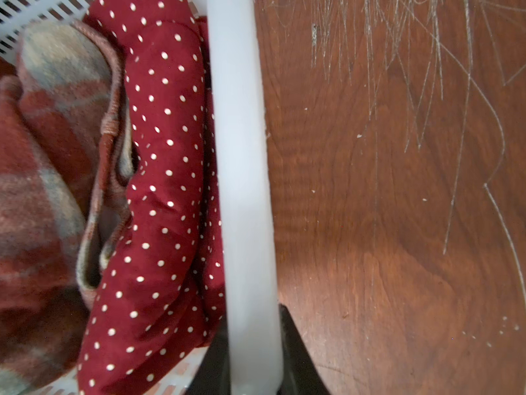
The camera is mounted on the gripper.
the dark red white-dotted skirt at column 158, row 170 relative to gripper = Left 6.8 cm / up 3.8 cm / forward 7.1 cm.
